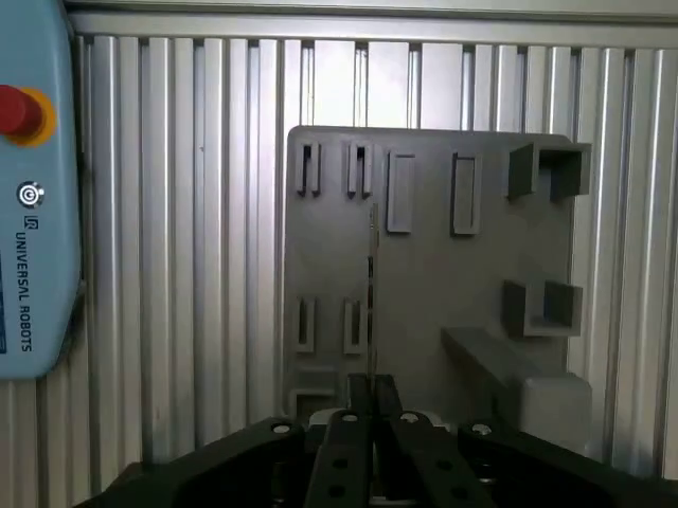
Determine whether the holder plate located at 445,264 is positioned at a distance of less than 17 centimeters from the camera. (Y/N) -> N
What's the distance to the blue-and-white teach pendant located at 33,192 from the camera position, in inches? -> About 10.5 inches
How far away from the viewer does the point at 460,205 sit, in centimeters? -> About 29.6 centimeters
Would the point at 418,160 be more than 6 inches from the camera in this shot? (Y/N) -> Y
